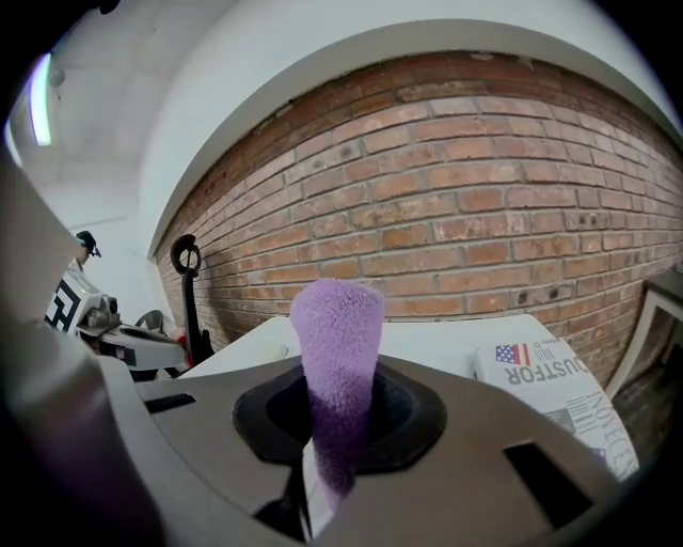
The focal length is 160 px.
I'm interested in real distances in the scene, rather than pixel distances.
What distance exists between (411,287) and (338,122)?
0.470 meters

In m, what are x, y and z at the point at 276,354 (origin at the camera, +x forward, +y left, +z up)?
(0.225, 0.104, -0.128)

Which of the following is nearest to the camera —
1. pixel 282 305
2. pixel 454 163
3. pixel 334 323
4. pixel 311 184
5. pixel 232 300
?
pixel 334 323

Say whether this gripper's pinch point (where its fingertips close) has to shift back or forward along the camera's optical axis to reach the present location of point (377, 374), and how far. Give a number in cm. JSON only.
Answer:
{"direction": "back", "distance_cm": 3.9}

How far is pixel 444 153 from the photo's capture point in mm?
273

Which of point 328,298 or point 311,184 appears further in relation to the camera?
point 311,184

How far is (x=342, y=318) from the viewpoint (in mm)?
65

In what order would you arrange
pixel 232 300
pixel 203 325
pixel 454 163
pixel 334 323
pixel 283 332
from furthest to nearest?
pixel 203 325 → pixel 232 300 → pixel 283 332 → pixel 454 163 → pixel 334 323

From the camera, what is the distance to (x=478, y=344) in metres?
0.242

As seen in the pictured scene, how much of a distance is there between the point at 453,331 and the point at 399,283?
16.6cm

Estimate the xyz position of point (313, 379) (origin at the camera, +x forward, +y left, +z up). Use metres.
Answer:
(0.062, 0.013, -0.047)

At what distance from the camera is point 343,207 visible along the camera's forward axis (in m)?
0.391

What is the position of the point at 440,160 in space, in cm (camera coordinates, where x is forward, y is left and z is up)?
(28.1, -21.2, 24.4)

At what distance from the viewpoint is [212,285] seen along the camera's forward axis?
0.769m

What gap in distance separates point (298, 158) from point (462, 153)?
1.390 feet

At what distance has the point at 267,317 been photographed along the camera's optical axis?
24.22 inches

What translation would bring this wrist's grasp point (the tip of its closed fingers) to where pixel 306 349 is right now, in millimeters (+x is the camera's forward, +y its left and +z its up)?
(-40, 9, 19)

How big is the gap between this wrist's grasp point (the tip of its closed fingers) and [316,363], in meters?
0.046

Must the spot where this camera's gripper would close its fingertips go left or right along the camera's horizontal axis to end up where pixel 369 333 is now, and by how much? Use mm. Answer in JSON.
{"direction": "right", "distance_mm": 19}

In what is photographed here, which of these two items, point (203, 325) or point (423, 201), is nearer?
point (423, 201)

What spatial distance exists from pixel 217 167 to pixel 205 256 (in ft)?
1.577

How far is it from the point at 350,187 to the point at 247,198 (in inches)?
15.88

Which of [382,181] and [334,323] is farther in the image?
[382,181]

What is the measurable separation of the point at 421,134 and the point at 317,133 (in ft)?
0.892

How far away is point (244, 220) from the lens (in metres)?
0.540

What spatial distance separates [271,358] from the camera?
21.8 centimetres

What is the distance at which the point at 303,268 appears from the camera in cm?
48.2
